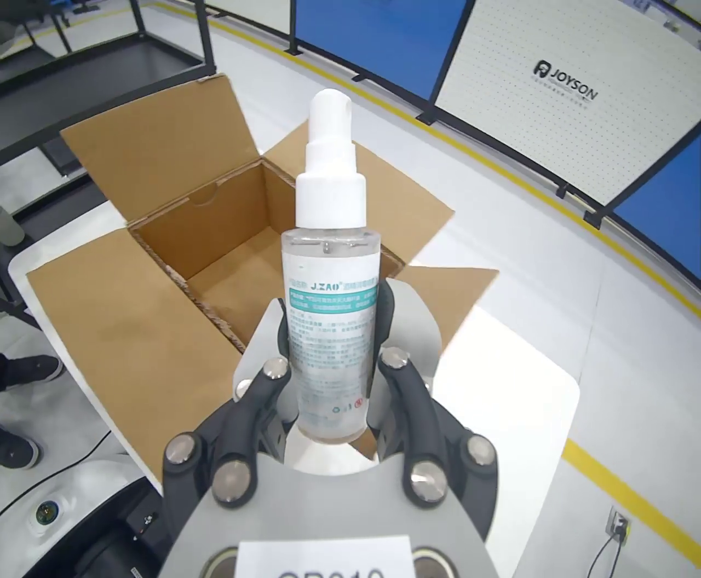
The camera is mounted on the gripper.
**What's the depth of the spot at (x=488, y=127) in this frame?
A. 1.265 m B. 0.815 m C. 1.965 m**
C

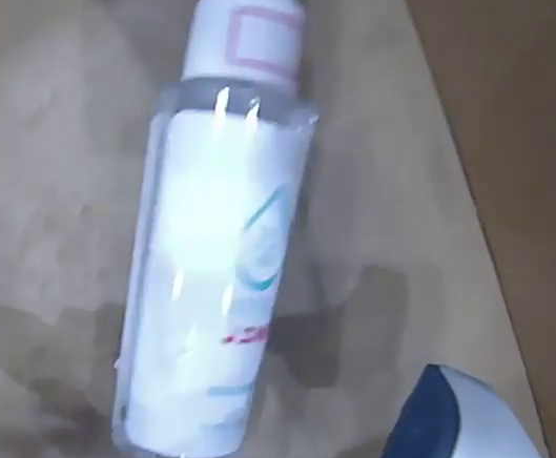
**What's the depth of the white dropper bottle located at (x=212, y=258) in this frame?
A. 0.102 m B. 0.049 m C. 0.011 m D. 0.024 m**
A

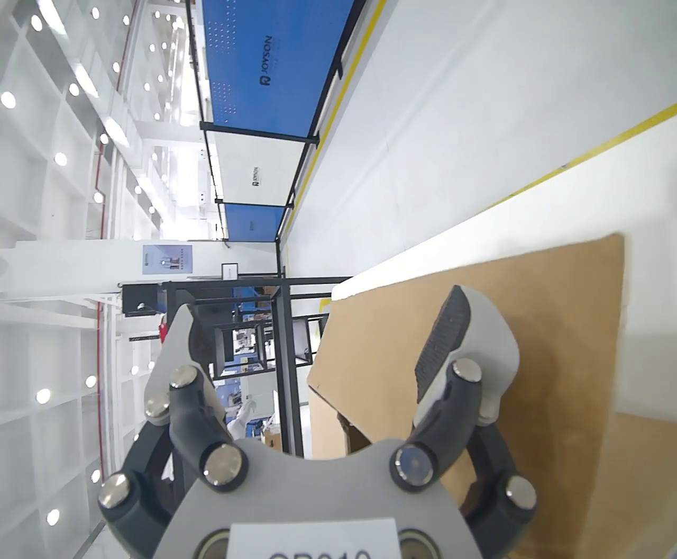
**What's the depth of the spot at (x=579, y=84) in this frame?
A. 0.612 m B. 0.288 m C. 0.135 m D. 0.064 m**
A

